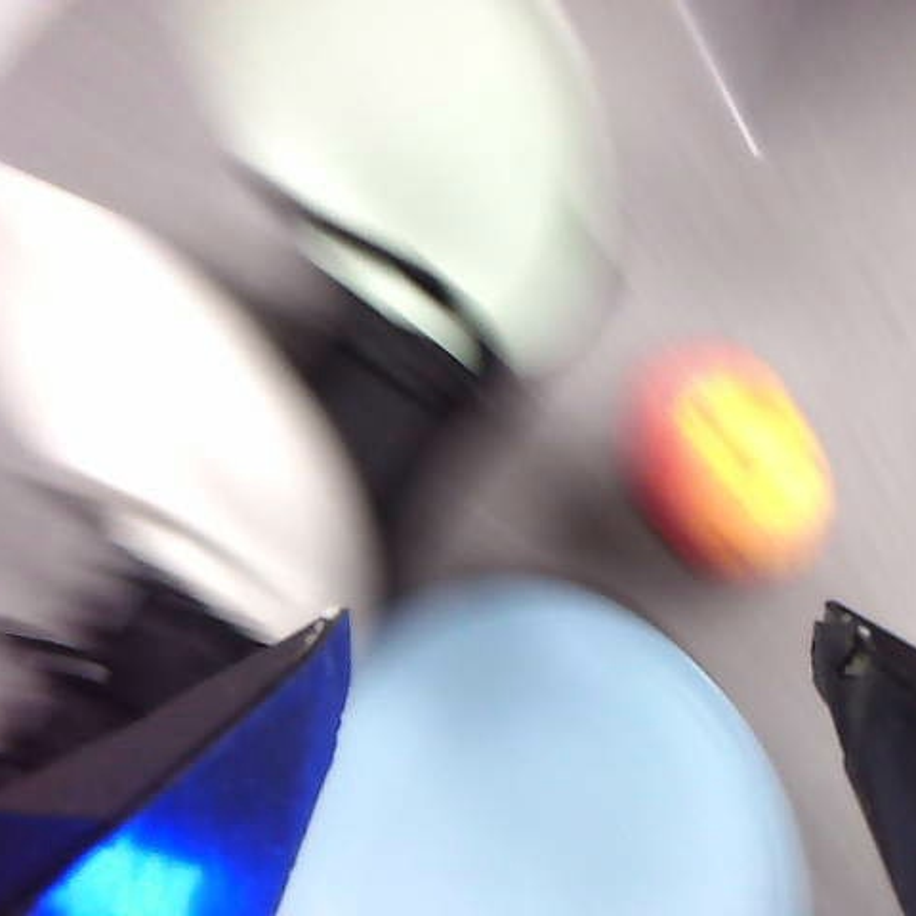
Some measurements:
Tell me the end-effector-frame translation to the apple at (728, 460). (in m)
right 0.055 m, down 0.045 m and forward 0.197 m
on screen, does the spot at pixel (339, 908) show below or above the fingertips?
below
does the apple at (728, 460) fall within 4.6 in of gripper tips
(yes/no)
no
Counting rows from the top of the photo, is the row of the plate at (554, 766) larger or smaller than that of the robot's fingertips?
larger
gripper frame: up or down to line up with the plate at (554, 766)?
down
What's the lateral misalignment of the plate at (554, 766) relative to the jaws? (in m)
left 0.012 m
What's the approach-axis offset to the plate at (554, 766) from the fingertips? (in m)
0.169 m
